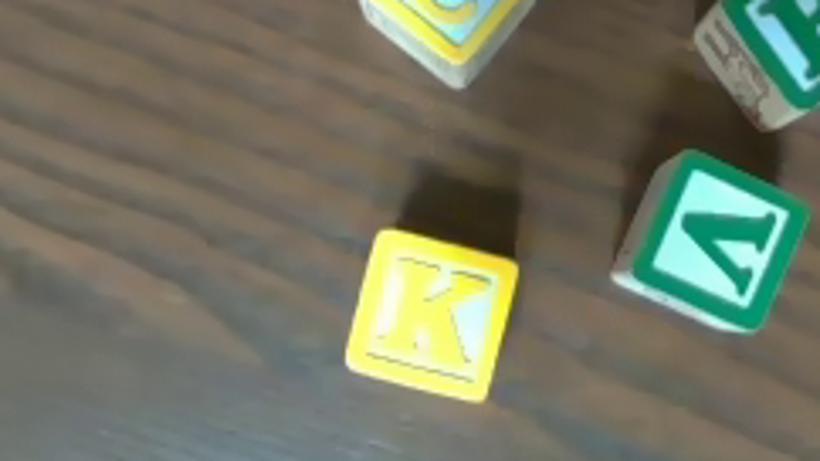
What does the green-faced cube at (x=716, y=228) measure across? Round it.

3cm.

How wide is the yellow cube at (x=438, y=293) where the fingers would close on it? Round it.

3cm.

Quick one: depth of the green-faced cube at (x=716, y=228)? Round it.

23cm.

Work out how far the yellow cube at (x=438, y=293) is from the camera's viewpoint. Round it.

23cm.

